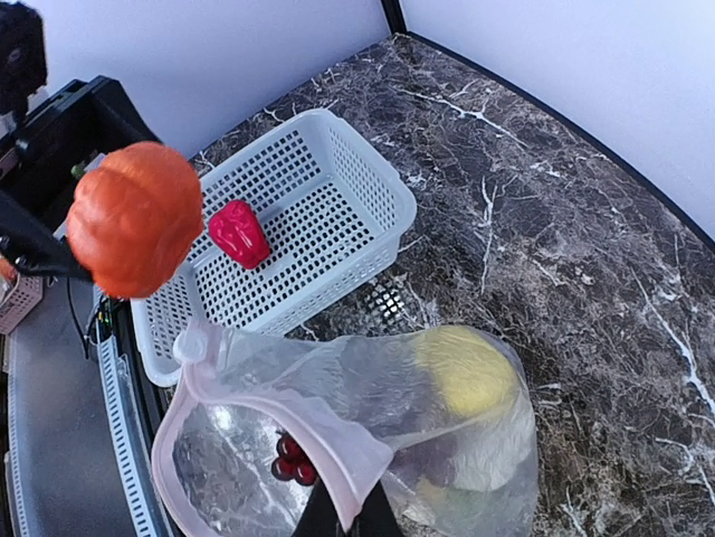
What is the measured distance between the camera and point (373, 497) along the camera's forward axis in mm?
69

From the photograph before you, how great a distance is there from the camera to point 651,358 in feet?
1.012

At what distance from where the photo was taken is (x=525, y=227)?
0.430 m

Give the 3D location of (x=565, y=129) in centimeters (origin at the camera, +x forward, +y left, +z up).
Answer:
(47.7, -32.3, 20.7)

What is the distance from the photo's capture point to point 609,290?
14.14 inches

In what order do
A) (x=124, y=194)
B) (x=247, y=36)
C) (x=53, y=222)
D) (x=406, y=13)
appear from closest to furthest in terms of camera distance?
(x=124, y=194), (x=53, y=222), (x=247, y=36), (x=406, y=13)

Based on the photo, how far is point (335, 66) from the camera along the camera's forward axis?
0.737m

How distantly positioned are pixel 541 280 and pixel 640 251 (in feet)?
0.455

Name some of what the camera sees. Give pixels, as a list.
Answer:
- pink zipper (318,436)

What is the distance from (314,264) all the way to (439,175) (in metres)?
0.211

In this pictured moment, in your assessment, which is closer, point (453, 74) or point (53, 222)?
point (53, 222)

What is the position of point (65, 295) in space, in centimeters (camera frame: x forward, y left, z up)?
(67.7, 61.3, -5.7)

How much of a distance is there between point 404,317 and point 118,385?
45.1 centimetres

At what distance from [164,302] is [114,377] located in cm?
18.7

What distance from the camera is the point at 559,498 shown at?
0.283m

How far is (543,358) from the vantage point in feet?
1.162

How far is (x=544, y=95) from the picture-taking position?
0.518m

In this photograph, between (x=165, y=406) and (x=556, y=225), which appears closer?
(x=556, y=225)
